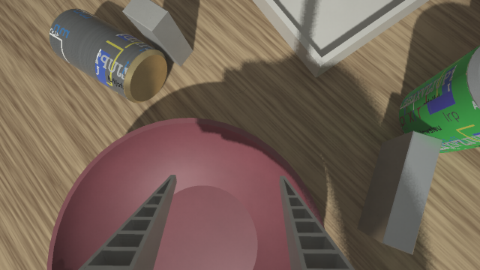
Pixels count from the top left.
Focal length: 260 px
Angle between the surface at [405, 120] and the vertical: 0 degrees
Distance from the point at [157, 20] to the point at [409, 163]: 0.260 metres
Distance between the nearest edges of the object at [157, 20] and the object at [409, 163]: 0.248 metres
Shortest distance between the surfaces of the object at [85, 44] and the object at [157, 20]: 0.004 metres
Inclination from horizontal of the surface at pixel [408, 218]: 0 degrees
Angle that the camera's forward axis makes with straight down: 13 degrees
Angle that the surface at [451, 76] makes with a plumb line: 0 degrees
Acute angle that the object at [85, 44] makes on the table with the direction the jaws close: 31 degrees
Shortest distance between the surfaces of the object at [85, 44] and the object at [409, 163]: 0.258 metres
